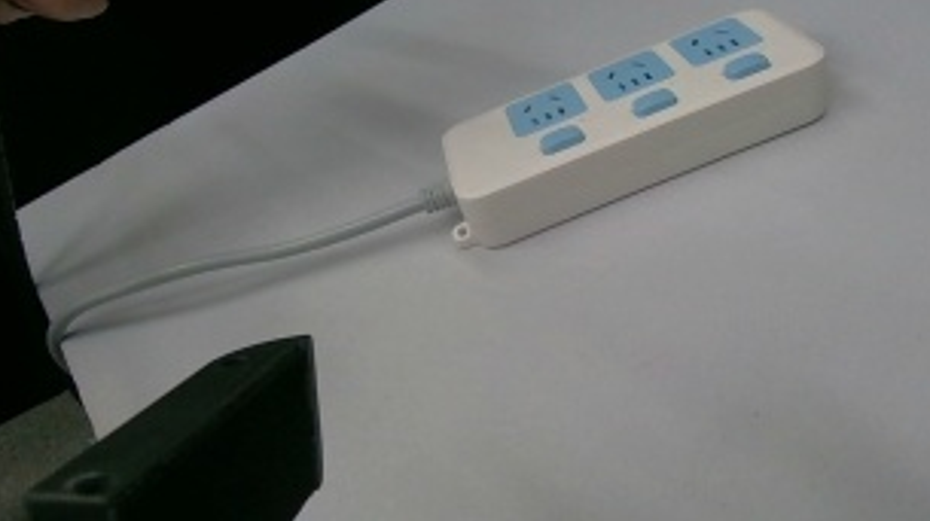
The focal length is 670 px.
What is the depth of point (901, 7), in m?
0.322
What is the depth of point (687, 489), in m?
0.189
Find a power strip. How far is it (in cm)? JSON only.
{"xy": [721, 86], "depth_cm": 27.2}
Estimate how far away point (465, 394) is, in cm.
23.8
